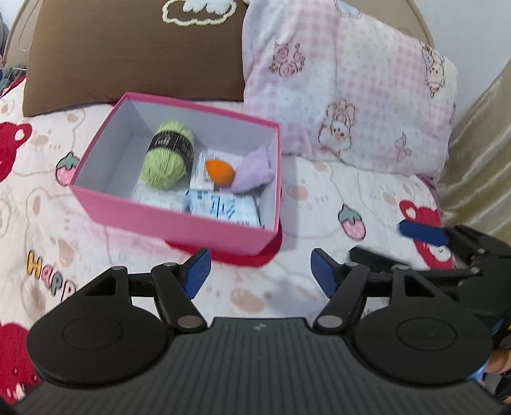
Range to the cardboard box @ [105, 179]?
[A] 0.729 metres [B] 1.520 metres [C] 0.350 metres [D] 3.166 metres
[C] 0.350 metres
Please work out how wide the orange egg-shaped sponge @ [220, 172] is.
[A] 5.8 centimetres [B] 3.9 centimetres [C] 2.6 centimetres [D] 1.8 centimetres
[B] 3.9 centimetres
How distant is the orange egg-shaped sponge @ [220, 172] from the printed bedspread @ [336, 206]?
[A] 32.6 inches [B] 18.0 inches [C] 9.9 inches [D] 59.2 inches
[C] 9.9 inches
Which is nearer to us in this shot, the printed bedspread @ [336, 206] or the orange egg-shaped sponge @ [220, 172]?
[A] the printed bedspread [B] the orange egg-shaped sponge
[B] the orange egg-shaped sponge
